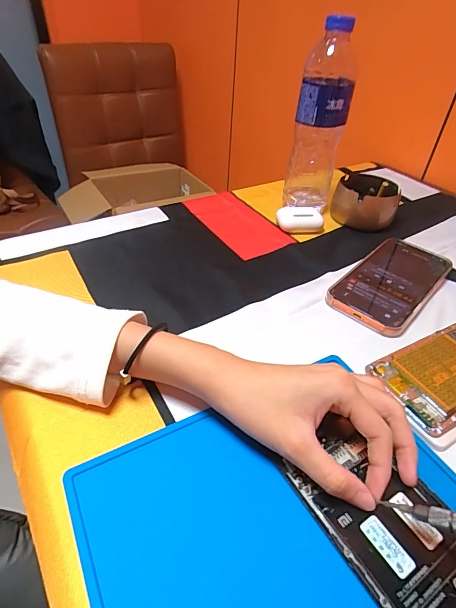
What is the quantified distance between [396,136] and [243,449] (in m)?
0.643

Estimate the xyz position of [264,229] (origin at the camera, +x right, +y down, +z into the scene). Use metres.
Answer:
(0.050, -0.101, 0.503)

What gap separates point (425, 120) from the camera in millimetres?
636

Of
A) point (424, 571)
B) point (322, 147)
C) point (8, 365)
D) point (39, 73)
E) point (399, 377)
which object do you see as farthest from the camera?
point (39, 73)

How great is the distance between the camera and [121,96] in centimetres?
113.7

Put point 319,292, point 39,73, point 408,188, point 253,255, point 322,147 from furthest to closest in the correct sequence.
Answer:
point 39,73
point 408,188
point 322,147
point 253,255
point 319,292

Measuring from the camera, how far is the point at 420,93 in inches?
23.19

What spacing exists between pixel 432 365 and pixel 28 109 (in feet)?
4.241

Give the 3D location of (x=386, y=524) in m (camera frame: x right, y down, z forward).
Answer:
(0.093, 0.130, 0.219)

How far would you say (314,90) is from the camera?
435mm

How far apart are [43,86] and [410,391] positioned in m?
1.273

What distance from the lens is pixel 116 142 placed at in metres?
1.191

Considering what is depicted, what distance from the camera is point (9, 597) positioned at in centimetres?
38.8

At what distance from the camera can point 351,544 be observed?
0.211 metres

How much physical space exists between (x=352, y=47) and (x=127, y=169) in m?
0.827

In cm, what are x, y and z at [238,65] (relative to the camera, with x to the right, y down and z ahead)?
(3.5, -83.0, 129.6)

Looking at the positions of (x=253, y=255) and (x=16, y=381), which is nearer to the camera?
(x=16, y=381)

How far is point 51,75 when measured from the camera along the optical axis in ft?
3.461

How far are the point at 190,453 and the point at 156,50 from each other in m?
1.284

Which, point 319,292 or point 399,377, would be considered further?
point 319,292

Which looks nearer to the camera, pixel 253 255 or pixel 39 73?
pixel 253 255

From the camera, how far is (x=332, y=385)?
227 millimetres

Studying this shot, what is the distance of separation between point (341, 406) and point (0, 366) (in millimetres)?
241
